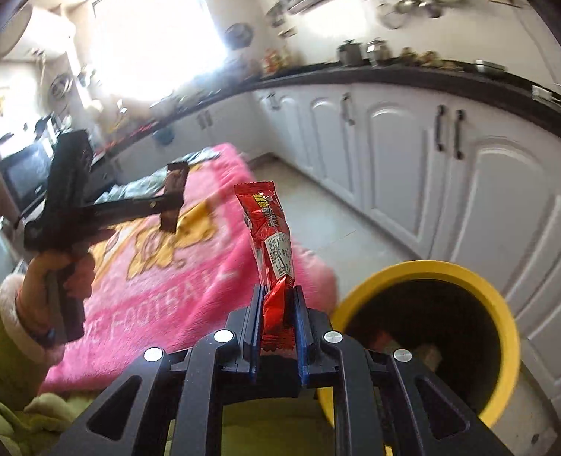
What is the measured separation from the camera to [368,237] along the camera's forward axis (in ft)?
3.397

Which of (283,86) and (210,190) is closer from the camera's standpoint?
(210,190)

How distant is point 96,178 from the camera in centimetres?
140.5

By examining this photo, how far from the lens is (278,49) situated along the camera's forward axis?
177.7 centimetres

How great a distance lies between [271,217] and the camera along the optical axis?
0.455ft

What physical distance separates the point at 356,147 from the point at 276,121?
82.7 cm

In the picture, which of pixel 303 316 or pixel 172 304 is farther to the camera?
pixel 172 304

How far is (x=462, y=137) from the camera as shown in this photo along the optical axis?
38.4cm

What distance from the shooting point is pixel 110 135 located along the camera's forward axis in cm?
163.3

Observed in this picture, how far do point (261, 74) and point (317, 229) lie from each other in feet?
5.738

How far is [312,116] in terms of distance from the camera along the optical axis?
1024 mm

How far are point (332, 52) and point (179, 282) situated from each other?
1.750 m

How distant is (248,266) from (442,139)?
561mm

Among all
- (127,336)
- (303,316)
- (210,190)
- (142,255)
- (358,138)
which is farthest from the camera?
(358,138)

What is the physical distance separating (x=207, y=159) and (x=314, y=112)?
1.900ft

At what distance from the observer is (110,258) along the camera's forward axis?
427 millimetres

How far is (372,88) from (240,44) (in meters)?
1.967

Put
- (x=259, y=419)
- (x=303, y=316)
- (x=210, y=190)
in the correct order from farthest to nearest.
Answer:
(x=210, y=190) → (x=259, y=419) → (x=303, y=316)

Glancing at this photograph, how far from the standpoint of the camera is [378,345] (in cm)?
32.3

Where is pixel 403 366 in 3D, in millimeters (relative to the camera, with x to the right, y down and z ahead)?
(43, 47, 60)

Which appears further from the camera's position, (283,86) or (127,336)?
(283,86)

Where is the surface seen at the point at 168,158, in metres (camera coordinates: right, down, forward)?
(-0.892, -0.565, 1.617)

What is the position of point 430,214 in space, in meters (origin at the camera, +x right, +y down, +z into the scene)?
(0.479, -0.048, 0.618)
